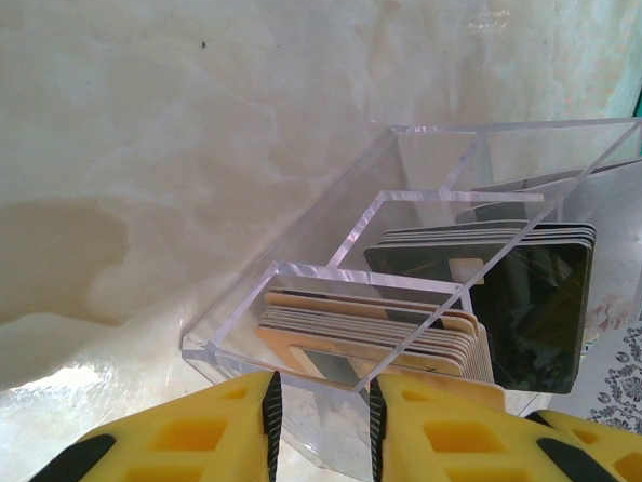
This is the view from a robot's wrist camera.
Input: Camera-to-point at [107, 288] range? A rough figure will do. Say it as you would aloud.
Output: four inches
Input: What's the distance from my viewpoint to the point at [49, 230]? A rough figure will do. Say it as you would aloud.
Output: three inches
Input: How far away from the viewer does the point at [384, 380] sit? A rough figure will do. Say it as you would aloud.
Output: three inches
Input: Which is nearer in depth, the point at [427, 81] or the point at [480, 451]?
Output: the point at [480, 451]
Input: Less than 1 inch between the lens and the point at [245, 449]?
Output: no
